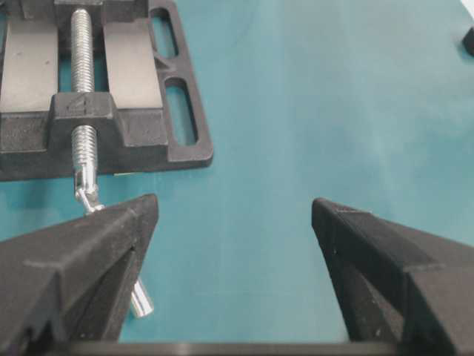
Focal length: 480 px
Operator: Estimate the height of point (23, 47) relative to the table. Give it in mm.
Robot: 30 millimeters
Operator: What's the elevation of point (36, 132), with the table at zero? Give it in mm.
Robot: 28 millimeters
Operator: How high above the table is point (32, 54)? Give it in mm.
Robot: 30 millimeters
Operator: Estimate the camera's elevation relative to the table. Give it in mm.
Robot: 254 millimeters
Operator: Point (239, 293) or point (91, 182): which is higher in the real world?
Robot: Point (91, 182)
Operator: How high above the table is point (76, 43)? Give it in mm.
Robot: 45 millimeters
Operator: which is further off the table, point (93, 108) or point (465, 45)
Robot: Point (93, 108)
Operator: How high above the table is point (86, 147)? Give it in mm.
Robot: 46 millimeters
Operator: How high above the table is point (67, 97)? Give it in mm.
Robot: 54 millimeters
